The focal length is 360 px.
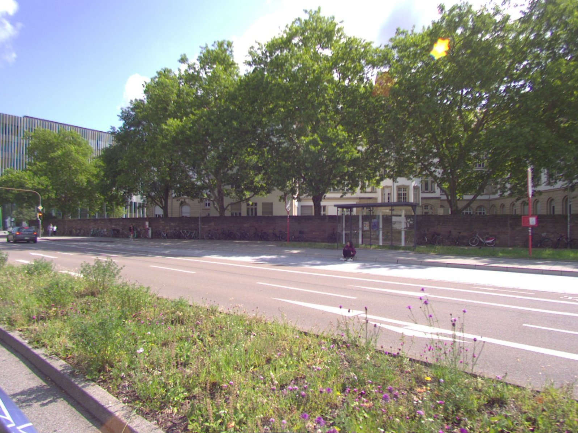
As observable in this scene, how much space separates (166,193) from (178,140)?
1339 centimetres

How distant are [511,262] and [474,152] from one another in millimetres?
13891

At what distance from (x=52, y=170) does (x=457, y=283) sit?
56.1m

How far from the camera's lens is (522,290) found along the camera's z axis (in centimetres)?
920

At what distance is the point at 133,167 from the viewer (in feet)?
102

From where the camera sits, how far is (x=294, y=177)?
25667mm

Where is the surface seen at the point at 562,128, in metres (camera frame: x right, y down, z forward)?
(16.27, -5.08, 21.78)

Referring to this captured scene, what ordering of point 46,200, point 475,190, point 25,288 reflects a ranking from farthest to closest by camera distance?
point 46,200 → point 475,190 → point 25,288

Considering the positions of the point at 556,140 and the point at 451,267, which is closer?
the point at 451,267

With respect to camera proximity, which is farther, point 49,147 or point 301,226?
point 49,147

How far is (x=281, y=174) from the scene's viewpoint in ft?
84.2

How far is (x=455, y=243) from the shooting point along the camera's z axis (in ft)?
87.8

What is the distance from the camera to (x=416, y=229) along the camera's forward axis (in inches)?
1087

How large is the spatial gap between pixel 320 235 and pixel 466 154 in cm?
1239

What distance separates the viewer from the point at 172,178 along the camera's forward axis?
34.9 meters

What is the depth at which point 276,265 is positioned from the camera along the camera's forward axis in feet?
51.7

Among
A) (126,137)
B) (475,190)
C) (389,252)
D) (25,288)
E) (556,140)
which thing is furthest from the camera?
(126,137)

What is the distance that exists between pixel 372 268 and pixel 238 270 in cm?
525

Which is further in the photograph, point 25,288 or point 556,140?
point 556,140

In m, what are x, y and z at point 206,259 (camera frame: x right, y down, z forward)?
(-4.14, 2.11, 17.85)

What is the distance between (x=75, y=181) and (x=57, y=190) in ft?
8.76

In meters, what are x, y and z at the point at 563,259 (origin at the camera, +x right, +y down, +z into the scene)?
(10.37, 1.61, 13.89)

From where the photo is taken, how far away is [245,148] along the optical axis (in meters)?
26.0
